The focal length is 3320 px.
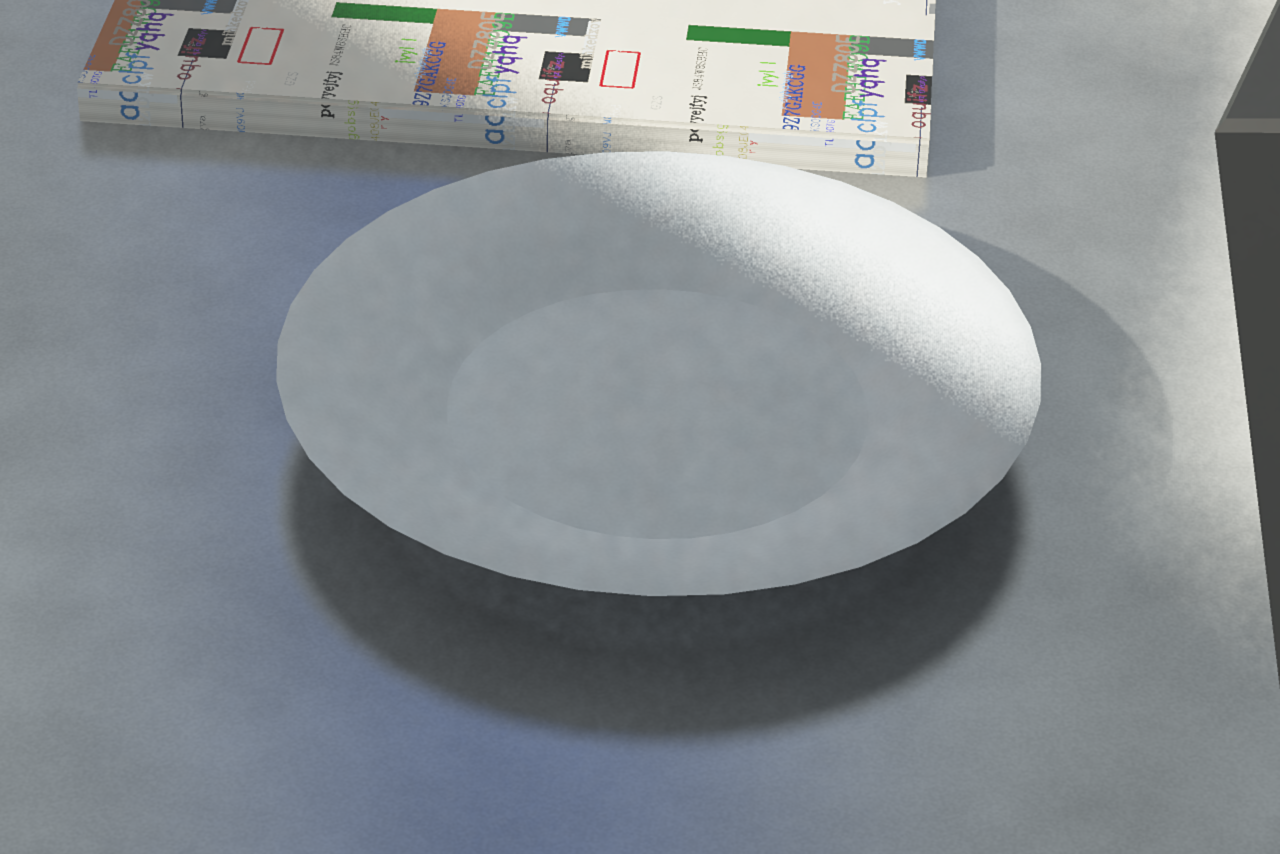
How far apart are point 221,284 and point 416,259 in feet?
0.145

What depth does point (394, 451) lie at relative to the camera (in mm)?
623

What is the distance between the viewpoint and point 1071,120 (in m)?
0.745

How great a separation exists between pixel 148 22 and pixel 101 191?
0.057 metres

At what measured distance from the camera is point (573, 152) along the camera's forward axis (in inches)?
28.72

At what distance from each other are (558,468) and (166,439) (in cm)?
7.7

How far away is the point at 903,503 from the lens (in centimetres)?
61.0

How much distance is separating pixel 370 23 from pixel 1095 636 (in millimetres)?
247

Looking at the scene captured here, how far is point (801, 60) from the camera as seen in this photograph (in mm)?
746

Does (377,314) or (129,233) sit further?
(129,233)

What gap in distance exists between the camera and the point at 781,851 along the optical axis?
55.5 cm

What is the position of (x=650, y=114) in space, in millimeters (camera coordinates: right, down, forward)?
(2, -68, 726)

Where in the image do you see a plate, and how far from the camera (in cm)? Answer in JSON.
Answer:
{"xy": [658, 373], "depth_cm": 65.7}

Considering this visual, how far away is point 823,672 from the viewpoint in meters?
0.592

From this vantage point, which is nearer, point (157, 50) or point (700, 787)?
point (700, 787)

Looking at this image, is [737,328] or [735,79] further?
[735,79]

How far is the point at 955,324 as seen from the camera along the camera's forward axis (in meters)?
0.656

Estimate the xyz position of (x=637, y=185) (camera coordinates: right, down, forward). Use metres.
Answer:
(-0.001, -0.050, 0.693)
